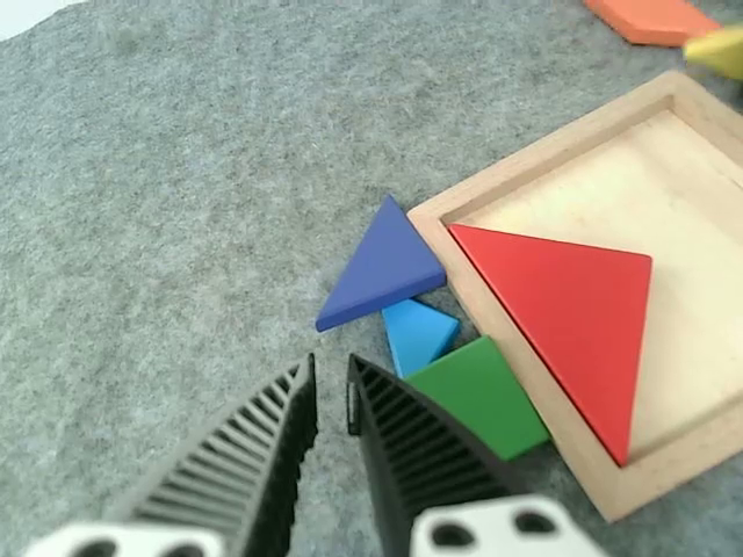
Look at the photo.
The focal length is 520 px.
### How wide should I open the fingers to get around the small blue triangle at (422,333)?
2.5 cm

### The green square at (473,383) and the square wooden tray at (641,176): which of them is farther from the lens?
the square wooden tray

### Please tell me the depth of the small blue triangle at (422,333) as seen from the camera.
17.9 cm

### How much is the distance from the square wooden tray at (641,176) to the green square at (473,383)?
10.5 cm

